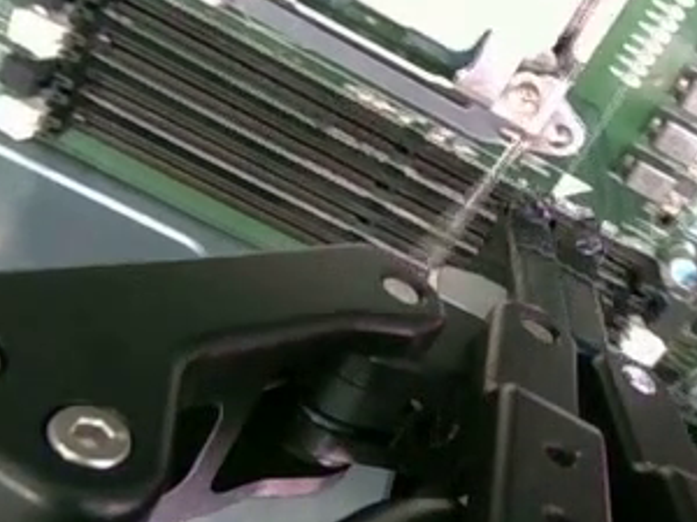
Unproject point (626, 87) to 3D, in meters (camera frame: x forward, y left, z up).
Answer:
(0.196, -0.060, 0.038)

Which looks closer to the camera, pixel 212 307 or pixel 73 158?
pixel 212 307

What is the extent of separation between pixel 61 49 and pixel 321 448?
126mm

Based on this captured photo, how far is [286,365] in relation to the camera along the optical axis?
0.10 meters

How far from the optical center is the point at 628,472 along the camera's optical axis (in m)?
0.10

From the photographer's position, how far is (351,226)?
0.22 meters

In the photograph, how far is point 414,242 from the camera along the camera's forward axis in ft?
0.73

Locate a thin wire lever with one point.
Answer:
(477, 203)

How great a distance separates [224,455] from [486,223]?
0.422 ft

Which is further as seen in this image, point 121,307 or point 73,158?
point 73,158

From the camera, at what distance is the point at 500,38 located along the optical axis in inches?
7.47

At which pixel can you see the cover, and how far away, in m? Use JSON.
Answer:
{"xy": [523, 100], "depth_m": 0.198}

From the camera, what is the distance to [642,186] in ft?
0.66

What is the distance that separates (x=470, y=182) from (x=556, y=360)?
0.10 m

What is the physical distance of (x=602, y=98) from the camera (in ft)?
0.65

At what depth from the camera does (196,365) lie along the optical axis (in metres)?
0.09

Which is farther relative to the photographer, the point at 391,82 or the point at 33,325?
the point at 391,82

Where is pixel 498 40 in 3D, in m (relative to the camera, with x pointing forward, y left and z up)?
(0.190, -0.031, 0.045)

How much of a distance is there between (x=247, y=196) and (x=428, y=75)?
0.05 meters
